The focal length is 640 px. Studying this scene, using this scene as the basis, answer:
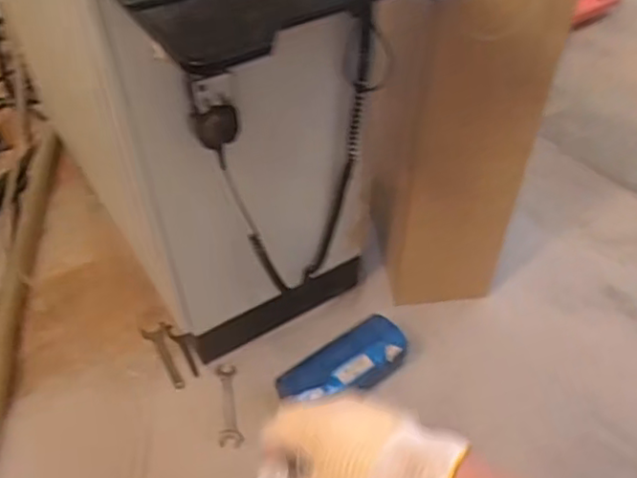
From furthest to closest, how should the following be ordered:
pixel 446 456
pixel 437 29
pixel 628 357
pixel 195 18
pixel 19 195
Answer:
pixel 19 195 → pixel 628 357 → pixel 437 29 → pixel 195 18 → pixel 446 456

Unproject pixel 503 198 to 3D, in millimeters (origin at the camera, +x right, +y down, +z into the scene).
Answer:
(464, -101, 1593)

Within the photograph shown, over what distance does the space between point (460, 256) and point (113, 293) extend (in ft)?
3.418

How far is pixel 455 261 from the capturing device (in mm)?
1735

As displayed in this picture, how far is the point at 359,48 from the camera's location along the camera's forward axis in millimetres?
1353

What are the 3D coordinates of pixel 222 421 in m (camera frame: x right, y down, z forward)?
(-0.251, 0.477, 1.678)

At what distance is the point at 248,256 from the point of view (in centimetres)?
154.6

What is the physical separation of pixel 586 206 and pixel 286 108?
1.429 metres

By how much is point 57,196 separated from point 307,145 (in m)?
1.173

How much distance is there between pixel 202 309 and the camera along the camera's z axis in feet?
5.257

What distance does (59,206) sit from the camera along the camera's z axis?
2.212 meters

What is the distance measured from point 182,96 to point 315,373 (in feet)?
2.792

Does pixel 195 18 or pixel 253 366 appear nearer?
pixel 195 18

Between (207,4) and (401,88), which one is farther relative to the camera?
(401,88)

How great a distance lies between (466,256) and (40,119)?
1.612m

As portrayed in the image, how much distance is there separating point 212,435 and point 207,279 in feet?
1.379

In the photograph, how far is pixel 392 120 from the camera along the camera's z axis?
59.66 inches

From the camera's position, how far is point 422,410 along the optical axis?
1.757 meters

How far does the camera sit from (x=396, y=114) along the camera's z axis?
1.499 m

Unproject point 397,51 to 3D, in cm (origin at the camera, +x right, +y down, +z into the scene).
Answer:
(17.0, -40.3, 138.5)

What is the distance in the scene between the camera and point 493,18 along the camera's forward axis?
127.4cm

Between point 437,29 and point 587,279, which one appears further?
point 587,279

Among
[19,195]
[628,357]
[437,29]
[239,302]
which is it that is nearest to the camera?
[437,29]
